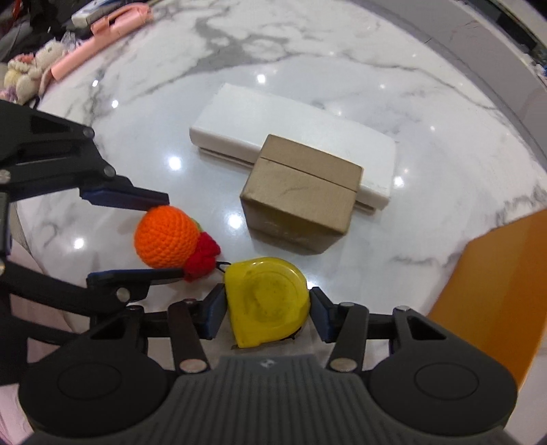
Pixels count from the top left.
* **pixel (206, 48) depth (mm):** 250
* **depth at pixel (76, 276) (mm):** 179
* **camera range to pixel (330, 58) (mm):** 250
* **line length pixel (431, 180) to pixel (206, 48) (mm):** 295
